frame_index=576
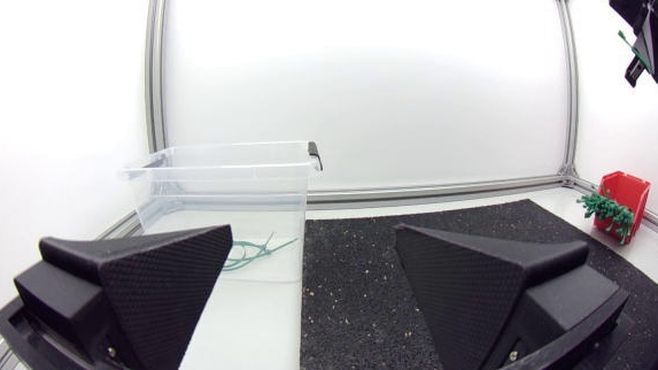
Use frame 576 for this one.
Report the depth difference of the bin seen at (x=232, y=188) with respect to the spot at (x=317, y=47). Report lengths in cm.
-24.1cm
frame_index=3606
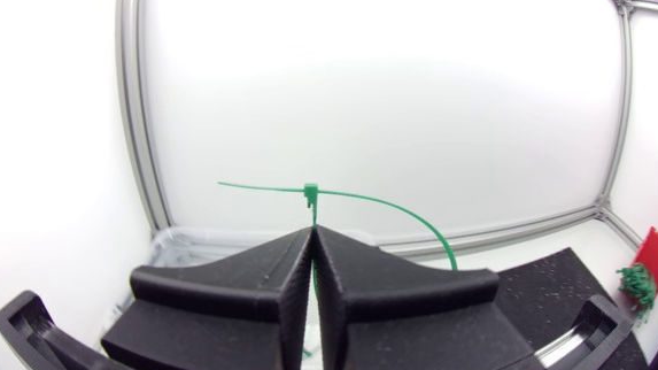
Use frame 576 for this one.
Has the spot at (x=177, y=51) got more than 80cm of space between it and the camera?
no
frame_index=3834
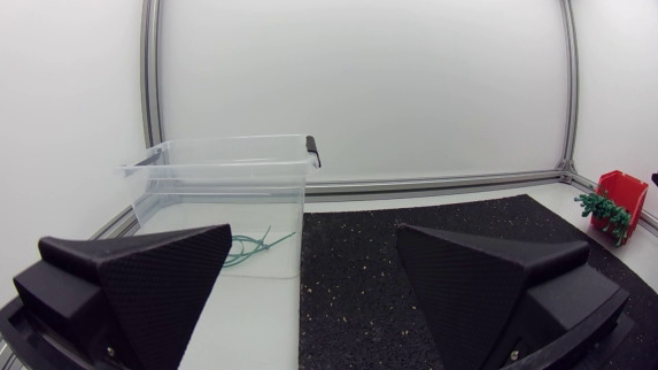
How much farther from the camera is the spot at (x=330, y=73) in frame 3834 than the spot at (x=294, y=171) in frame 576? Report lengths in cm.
26.1cm
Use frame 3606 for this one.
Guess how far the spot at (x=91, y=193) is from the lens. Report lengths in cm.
26.6cm
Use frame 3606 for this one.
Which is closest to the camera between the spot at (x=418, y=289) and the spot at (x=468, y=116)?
the spot at (x=418, y=289)
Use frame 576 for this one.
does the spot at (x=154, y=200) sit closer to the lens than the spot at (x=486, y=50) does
yes
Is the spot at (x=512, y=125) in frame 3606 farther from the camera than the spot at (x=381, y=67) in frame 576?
no
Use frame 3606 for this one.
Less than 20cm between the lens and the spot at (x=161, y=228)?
no
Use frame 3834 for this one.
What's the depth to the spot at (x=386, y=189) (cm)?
61.8cm
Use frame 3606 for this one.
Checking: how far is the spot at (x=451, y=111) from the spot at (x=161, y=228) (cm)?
59.7cm
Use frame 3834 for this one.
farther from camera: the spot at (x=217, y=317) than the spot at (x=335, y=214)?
no
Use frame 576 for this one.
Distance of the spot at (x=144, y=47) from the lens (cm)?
44.1cm
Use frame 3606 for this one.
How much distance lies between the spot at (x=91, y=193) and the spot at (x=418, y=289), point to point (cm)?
42.8cm
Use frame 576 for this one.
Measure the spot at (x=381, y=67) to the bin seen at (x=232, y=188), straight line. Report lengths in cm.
45.5cm
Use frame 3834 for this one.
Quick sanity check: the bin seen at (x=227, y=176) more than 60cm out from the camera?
no
